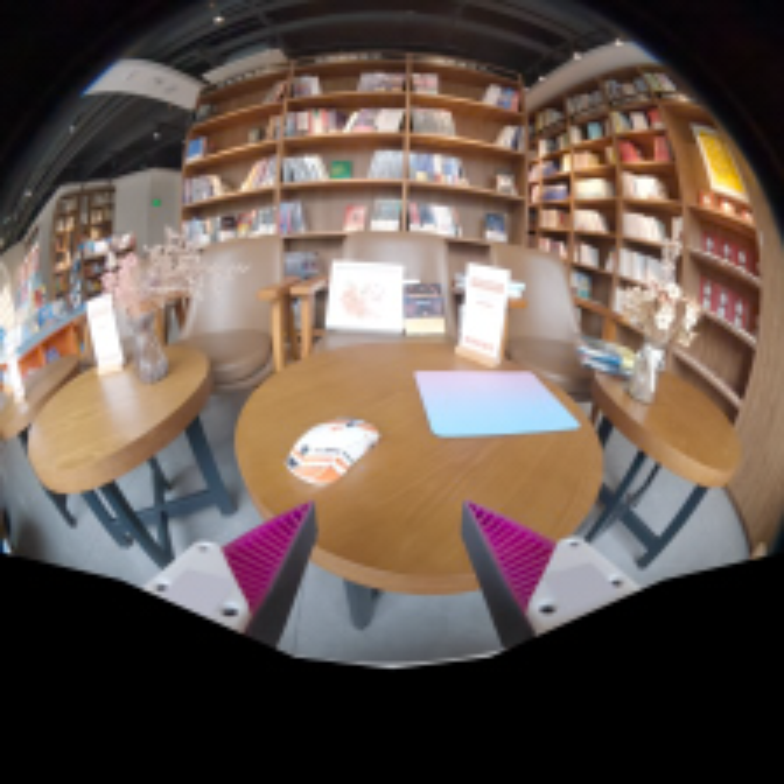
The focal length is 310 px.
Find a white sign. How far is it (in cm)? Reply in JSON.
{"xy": [362, 299], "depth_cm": 112.4}
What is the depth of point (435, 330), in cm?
112.1
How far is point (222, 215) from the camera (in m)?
1.813
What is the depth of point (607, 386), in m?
0.595
